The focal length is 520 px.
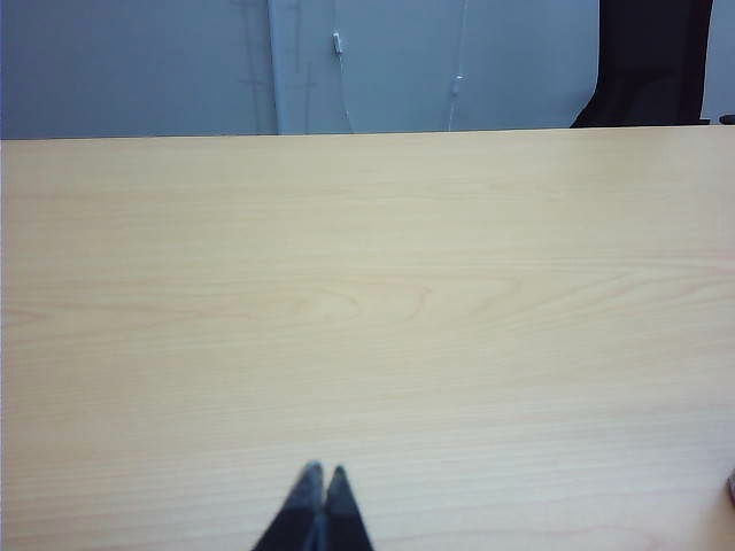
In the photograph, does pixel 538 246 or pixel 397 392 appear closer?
pixel 397 392

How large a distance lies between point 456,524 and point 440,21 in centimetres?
179.9

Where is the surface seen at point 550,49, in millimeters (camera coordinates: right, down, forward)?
(608, -797, 1840)

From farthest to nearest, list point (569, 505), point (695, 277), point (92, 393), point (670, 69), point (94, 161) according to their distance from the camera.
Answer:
1. point (670, 69)
2. point (94, 161)
3. point (695, 277)
4. point (92, 393)
5. point (569, 505)

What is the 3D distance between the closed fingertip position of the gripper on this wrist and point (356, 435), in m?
0.187

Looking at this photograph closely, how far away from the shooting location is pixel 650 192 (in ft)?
1.824

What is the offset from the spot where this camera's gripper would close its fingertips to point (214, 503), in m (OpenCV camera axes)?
(-0.066, 0.067, 0.147)

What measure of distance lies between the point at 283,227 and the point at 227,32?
147.2 centimetres

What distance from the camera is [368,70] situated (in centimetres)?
179.9

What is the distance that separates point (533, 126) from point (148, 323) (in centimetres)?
189.0

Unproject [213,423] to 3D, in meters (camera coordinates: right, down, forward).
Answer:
(-0.088, 0.079, 0.282)

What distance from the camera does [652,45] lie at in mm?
1322

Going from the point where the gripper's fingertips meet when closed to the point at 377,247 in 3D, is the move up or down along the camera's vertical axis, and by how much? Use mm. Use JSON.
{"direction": "up", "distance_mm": 63}

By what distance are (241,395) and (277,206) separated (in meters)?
0.250

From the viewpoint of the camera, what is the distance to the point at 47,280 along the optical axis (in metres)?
0.392

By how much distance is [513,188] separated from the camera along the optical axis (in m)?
0.556

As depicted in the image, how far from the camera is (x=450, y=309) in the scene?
1.222ft

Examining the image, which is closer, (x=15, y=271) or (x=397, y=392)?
(x=397, y=392)

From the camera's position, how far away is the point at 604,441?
0.910 feet

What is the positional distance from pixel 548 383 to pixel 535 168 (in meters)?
0.360

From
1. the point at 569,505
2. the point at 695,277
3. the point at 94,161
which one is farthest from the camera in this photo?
the point at 94,161

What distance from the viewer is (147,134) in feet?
5.984

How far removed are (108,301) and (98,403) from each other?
0.333 ft

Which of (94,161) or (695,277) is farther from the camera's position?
(94,161)

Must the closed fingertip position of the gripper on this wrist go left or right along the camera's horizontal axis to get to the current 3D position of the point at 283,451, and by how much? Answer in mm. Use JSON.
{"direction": "left", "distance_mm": 39}

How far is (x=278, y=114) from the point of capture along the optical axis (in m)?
1.841

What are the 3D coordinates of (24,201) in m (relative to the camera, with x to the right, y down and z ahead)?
(-0.339, -0.073, 0.504)
